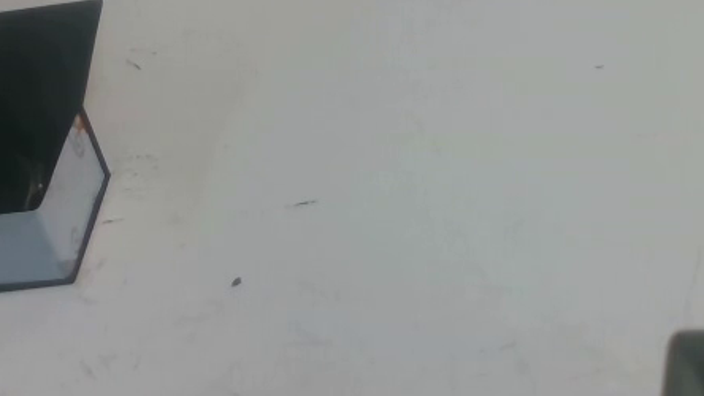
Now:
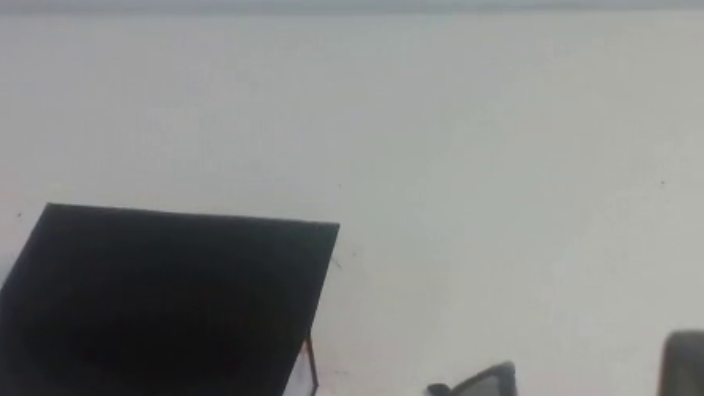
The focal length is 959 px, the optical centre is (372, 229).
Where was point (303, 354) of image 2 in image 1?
[80, 129]
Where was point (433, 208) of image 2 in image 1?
out of view
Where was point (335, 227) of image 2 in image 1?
[97, 1]
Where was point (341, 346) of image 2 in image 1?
[139, 135]
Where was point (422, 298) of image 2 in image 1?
[228, 75]
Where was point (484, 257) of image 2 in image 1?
[293, 26]
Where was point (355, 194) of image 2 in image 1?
[146, 0]
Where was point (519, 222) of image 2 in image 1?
out of view
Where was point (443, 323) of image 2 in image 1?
[252, 92]
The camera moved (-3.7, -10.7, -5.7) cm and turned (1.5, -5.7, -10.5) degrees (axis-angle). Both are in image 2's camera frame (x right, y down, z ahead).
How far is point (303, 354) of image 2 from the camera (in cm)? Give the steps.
Same point in image 1: (80, 129)
Lens distortion: small
Corrected for the turn = (80, 129) rotated by (-1.5, 5.7, 10.5) degrees = (202, 115)
Parallax in y = 115 − 354 = -239 px
Pixels from centre = 115 − 229 = -114 px
Depth = (focal length × move down − pixels from centre × move ahead) / parallax = (959 × (-10.7) − (-114) × (-5.7)) / (-239) = (-10261.3 − 649.8) / (-239) = -10911.1 / (-239) = 45.7 cm
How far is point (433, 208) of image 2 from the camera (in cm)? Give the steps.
Same point in image 1: out of view, so can't triangulate
Depth by eye ≈ 58.9 cm
